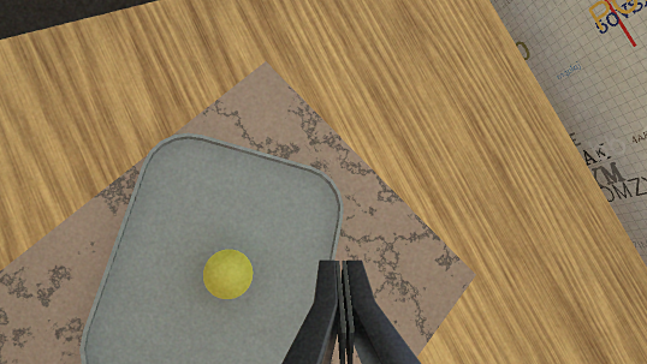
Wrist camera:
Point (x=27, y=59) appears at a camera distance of 15.7in.
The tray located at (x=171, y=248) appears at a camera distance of 15.5in.
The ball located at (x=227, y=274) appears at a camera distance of 14.2in.
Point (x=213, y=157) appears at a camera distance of 16.7in.
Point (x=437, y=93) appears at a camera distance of 20.5in.
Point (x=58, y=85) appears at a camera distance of 15.8in.
